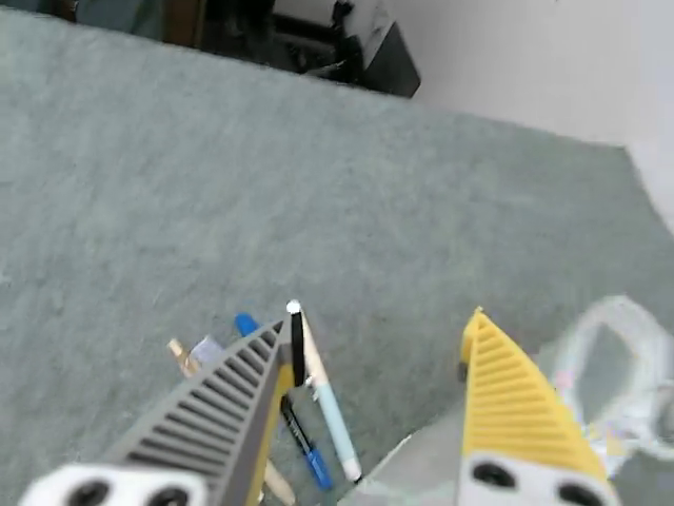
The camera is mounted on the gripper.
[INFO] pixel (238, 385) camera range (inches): 4.0
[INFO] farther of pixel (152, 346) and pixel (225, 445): pixel (152, 346)
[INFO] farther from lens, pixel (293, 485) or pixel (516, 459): pixel (293, 485)
